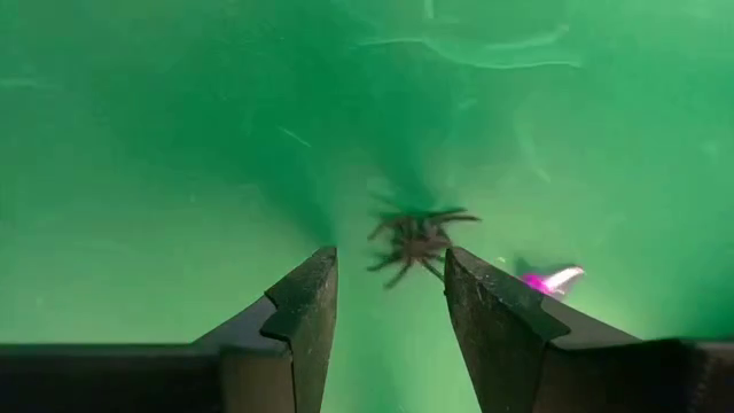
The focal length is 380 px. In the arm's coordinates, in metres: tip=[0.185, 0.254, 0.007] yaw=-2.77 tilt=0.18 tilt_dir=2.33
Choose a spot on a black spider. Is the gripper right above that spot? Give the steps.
Black spider: at (414, 239)
Spot straight below the gripper: (400, 257)
Offset right in the picture ≈ 0.003 m
Offset up in the picture ≈ 0.006 m
Picture right, in the arm's axes = (cos(yaw), sin(yaw)) = (cos(-2.77), sin(-2.77)) = (-0.932, -0.363)
Picture up, in the arm's axes = (-sin(yaw), cos(yaw)) = (0.363, -0.932)
Move = offset right * picture right + offset up * picture up = 0.003 * (-0.932, -0.363) + 0.006 * (0.363, -0.932) = (-0.001, -0.007) m
Target = tip + move = (0.185, 0.254) + (-0.001, -0.007) = (0.184, 0.247) m
Distance to move = sqrt((-0.001)^2 + (-0.007)^2) = 0.007 m
Lined up (within 0.02 m)? 0.007 < 0.02, so yes
